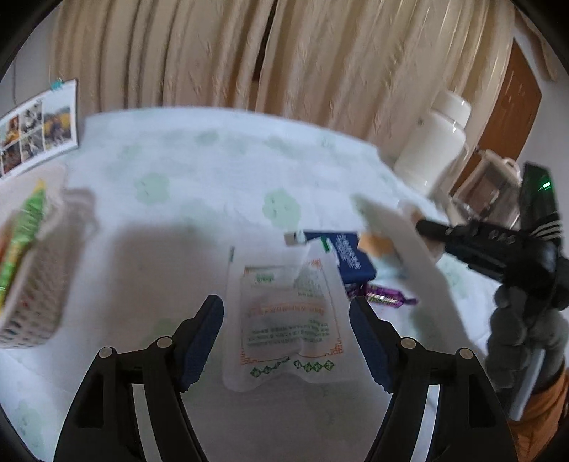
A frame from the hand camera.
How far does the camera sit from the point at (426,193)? 400mm
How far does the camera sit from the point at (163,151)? 271mm
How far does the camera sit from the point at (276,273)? 162mm
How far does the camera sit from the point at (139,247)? 157mm
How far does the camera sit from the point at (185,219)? 193mm
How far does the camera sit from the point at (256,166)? 291mm
